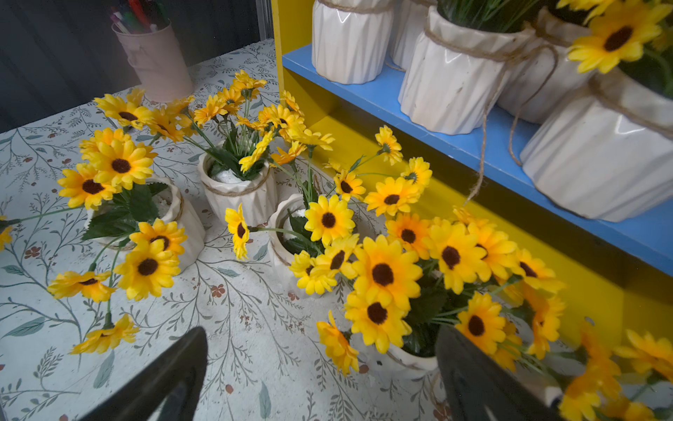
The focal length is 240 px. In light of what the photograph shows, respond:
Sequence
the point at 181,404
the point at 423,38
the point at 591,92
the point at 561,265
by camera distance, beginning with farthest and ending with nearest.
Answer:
the point at 561,265
the point at 423,38
the point at 591,92
the point at 181,404

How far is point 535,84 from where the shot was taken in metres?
0.235

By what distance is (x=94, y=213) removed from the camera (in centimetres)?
23.3

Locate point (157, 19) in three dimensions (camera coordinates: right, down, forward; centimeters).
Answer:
(-29.0, -29.9, 40.6)

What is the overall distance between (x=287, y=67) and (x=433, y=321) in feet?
1.066

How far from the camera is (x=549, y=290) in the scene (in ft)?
0.441

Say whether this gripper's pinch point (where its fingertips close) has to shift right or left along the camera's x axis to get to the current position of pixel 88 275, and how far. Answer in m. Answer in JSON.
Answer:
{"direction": "left", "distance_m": 0.156}

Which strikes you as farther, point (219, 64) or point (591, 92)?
point (219, 64)

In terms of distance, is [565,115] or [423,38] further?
[423,38]

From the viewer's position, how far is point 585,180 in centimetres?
17.1

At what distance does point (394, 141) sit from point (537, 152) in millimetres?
117

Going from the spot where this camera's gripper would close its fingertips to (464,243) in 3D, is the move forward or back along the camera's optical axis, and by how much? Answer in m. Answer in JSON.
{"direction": "forward", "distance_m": 0.051}

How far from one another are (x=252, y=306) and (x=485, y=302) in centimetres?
22.6

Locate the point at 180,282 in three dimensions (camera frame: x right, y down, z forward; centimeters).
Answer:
(-17.2, 8.4, 27.9)

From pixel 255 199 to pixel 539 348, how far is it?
0.893 ft

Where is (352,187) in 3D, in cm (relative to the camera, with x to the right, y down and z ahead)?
(2.4, -1.6, 21.8)

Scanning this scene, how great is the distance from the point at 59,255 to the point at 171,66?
347mm

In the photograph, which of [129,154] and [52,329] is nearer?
[129,154]

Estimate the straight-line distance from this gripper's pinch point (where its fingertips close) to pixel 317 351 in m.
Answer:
0.179

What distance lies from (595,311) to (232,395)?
418 mm

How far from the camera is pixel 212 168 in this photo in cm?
29.7

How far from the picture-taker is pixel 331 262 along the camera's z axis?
148 millimetres

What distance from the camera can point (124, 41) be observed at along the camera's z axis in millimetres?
399

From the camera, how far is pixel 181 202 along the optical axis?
25.8 cm

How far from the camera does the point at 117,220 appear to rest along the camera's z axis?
0.758ft

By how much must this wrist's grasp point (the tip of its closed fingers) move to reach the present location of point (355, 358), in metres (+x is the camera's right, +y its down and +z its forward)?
(0.017, 0.035, 0.047)

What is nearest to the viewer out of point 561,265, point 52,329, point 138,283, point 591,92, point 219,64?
point 138,283
